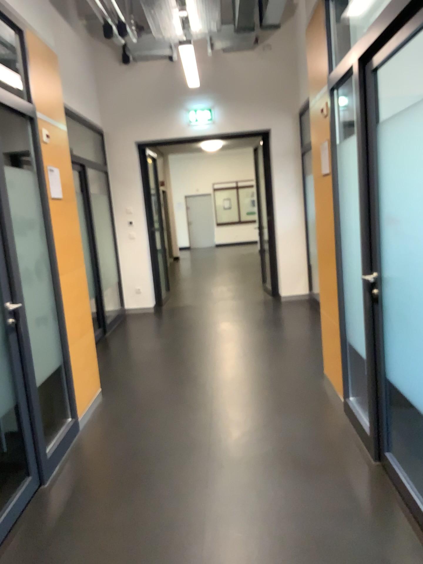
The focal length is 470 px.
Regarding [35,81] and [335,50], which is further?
[35,81]

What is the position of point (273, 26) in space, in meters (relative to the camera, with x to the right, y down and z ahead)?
(0.57, -2.37, 4.43)

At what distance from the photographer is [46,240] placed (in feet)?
9.95

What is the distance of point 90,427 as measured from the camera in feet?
10.8

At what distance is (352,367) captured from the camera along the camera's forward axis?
3000mm

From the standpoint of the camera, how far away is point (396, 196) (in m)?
2.08

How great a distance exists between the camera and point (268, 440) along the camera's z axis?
287 cm

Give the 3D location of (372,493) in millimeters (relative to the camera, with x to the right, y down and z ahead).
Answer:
(766, 1020, 2270)

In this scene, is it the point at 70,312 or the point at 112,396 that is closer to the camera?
the point at 70,312

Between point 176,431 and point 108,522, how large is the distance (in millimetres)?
902

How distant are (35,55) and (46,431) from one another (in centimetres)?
243

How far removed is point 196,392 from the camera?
3738mm

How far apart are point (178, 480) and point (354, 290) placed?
143 centimetres

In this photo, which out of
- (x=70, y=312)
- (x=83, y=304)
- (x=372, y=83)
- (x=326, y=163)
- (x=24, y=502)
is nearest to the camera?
(x=372, y=83)

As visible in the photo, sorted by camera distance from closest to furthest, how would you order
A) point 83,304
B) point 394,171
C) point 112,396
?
point 394,171, point 83,304, point 112,396

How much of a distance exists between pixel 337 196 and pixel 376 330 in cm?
111

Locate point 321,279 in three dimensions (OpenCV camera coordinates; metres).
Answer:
(0.79, 0.00, 3.41)

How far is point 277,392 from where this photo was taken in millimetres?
3598

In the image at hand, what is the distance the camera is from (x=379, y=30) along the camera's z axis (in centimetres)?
197

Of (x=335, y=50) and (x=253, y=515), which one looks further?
(x=335, y=50)

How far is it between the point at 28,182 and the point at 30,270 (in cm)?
53

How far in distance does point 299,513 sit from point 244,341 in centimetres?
284

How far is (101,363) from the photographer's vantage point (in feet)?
15.3
